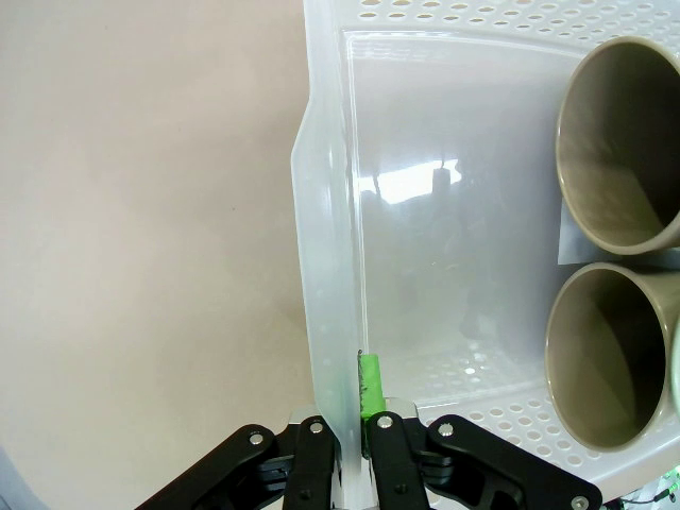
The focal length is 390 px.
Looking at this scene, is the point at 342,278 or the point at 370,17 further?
the point at 370,17

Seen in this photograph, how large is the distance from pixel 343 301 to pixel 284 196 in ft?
0.35

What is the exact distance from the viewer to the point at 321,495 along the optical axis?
0.252ft

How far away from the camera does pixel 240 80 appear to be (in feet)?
0.58

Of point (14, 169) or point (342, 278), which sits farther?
point (14, 169)

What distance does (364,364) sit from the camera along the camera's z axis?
13.2 centimetres

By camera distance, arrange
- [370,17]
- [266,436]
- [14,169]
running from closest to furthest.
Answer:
1. [266,436]
2. [370,17]
3. [14,169]

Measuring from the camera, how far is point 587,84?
0.14 m

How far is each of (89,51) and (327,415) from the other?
235mm

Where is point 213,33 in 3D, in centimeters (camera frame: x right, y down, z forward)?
(-6.6, -11.8, 16.9)

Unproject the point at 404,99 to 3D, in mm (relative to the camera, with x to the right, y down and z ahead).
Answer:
(29, -71, 159)

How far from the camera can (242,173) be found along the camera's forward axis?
0.627 feet

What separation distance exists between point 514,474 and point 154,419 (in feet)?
0.83

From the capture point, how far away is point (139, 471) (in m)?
0.27

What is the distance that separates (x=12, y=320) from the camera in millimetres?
227

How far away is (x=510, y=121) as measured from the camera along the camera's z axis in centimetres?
16.2

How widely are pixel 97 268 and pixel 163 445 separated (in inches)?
5.68

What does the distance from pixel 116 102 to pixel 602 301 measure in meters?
0.28

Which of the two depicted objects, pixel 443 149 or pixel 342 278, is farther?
pixel 443 149

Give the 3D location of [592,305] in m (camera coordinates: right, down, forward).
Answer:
(0.126, 0.022, 0.163)

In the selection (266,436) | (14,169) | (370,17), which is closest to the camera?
(266,436)

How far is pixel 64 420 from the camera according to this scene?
0.852 feet

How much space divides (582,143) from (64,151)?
0.29 m
